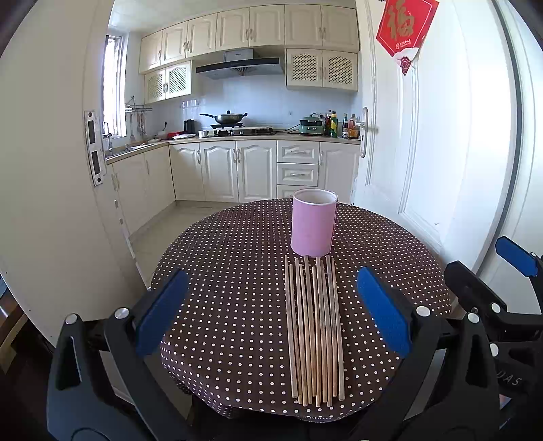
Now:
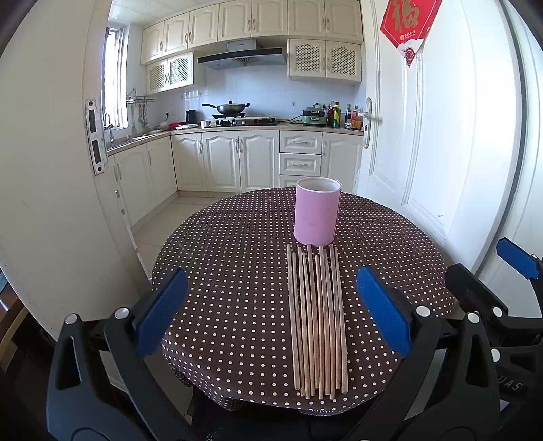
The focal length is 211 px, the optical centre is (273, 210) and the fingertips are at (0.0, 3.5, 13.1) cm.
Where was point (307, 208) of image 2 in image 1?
[304, 220]
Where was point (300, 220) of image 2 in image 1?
[297, 232]
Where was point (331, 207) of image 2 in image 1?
[327, 219]
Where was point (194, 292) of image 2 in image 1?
[193, 303]
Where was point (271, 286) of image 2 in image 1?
[269, 297]
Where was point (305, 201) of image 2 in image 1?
[302, 213]
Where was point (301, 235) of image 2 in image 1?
[298, 247]
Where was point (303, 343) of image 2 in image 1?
[300, 352]
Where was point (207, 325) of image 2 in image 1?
[206, 335]
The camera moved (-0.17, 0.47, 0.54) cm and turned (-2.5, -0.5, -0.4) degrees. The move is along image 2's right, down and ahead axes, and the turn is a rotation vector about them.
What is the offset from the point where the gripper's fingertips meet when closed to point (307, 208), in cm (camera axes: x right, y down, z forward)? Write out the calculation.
In image 1: (304, 220)
Lens distortion: small
Corrected for the turn = (304, 220) rotated by (2.5, 0.5, 0.4) degrees = (306, 211)
Shift in y = 211 - 208 = 3 px, too small to triangulate
Depth by eye: about 35.2 cm
Right of the camera = (x - centre x) * depth / focal length = (307 - 273) * 35.2 / 211 = 5.7 cm
Down from the camera = (y - centre y) * depth / focal length = (208 - 210) * 35.2 / 211 = -0.3 cm
From the fingertips = (right, down, depth) - fingertips = (5.7, -0.3, 35.2) - (0.0, 3.5, 13.1) = (5.7, -3.8, 22.1) cm
If I closed now, would that point be between the fingertips? no
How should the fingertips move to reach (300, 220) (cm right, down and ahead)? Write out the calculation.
In image 1: (297, 232)
Lens distortion: small
Corrected for the turn = (297, 232) rotated by (2.5, 0.5, 0.4) degrees = (299, 223)
Shift in y = 223 - 220 = 3 px, too small to triangulate
Depth by eye: about 37.3 cm
Right of the camera = (x - centre x) * depth / focal length = (300 - 273) * 37.3 / 211 = 4.8 cm
Down from the camera = (y - centre y) * depth / focal length = (220 - 210) * 37.3 / 211 = 1.8 cm
From the fingertips = (right, down, depth) - fingertips = (4.8, 1.8, 37.3) - (0.0, 3.5, 13.1) = (4.8, -1.7, 24.2) cm
If I closed now, would that point be between the fingertips? no
